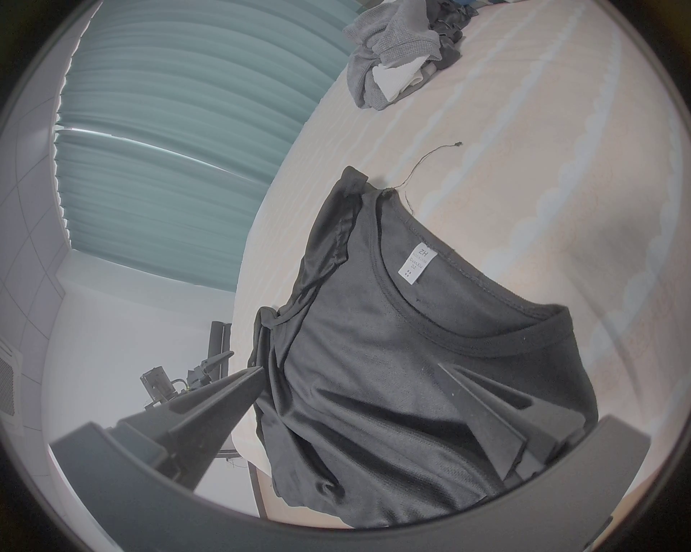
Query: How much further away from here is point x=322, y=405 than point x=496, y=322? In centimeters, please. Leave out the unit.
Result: 9.5
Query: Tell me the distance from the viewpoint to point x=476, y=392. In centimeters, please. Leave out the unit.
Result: 5.6
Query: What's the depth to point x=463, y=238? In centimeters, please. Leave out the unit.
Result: 12.1
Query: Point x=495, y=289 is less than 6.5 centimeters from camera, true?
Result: No
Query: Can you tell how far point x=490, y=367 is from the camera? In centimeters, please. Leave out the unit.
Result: 8.5
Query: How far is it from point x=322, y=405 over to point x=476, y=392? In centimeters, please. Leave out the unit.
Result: 18.1
